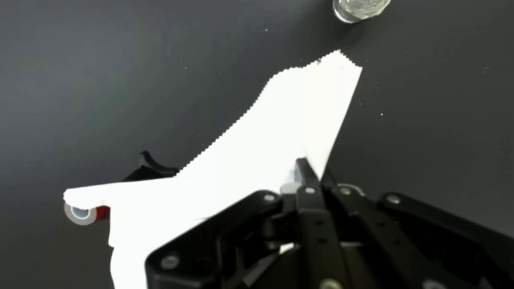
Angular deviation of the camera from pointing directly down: 16 degrees
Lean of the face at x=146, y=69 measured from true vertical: 90 degrees
